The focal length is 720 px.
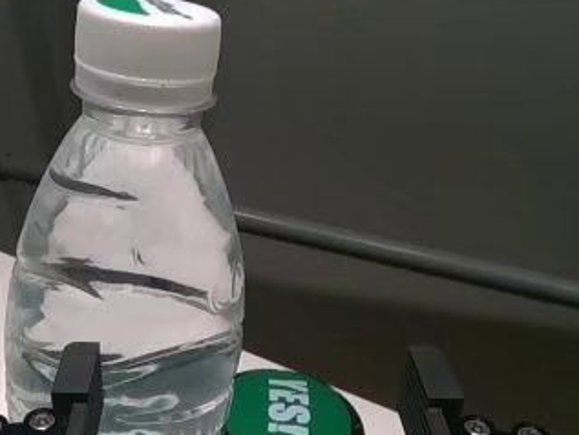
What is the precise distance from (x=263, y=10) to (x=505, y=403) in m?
0.57

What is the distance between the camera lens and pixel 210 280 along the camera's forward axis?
0.537ft

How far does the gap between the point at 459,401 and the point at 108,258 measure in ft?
0.27

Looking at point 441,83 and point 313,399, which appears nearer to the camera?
point 313,399

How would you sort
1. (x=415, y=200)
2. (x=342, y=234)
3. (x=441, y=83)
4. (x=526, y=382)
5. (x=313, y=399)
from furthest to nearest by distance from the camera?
1. (x=526, y=382)
2. (x=415, y=200)
3. (x=441, y=83)
4. (x=342, y=234)
5. (x=313, y=399)

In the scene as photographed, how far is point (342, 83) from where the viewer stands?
0.82 metres

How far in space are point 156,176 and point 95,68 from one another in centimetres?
2.5

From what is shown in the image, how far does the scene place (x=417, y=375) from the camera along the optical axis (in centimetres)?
16.6

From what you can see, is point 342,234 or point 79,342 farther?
point 342,234

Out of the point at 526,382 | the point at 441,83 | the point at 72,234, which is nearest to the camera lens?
the point at 72,234

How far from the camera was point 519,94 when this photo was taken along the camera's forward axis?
2.562ft

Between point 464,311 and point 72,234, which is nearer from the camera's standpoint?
point 72,234

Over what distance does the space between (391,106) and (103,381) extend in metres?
0.69

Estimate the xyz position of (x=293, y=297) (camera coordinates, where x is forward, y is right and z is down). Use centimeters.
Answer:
(95.3, 0.3, 10.5)

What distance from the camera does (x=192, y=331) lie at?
16.4 centimetres

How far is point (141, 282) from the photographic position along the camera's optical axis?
0.15 meters

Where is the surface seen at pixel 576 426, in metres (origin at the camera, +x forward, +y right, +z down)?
(0.928, 0.358, 0.264)

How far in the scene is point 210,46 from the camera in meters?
0.15

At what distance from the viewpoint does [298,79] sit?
32.47 inches

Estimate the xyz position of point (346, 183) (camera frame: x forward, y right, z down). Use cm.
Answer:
(86.1, 6.4, -3.8)

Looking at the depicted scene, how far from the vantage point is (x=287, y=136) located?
85.4cm
